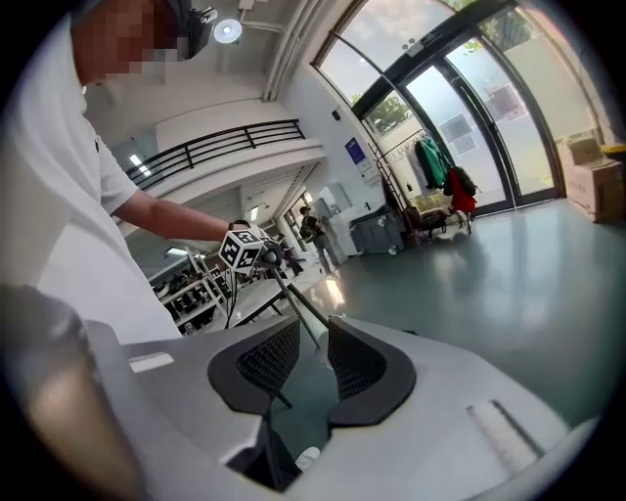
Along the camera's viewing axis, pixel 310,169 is 3.65 m out.
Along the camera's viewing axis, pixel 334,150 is 2.82 m out.
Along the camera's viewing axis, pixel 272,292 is 1.05 m out.
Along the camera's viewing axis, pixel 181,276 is 1.99 m out.
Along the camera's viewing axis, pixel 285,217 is 5.61 m out.
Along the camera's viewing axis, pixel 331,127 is 2.55 m out.
